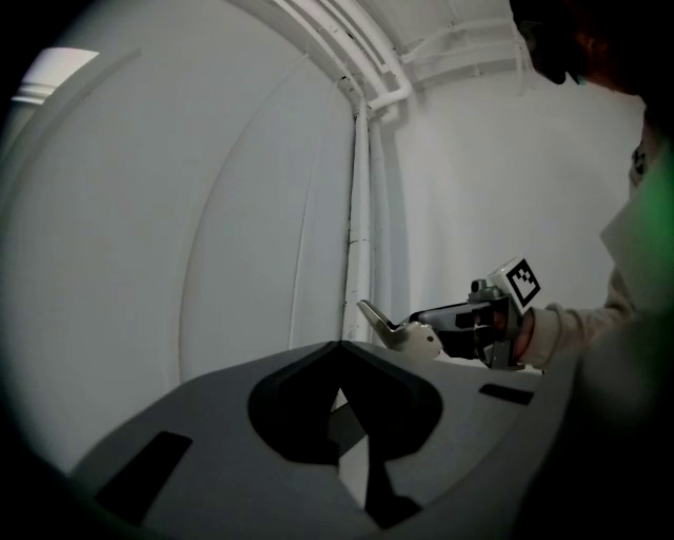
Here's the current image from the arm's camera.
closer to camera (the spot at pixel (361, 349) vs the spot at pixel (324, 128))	The spot at pixel (361, 349).
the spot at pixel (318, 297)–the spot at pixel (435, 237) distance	0.83 metres.
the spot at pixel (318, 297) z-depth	0.53 metres.
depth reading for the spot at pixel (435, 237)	0.90 metres.
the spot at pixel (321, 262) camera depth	0.55 metres.
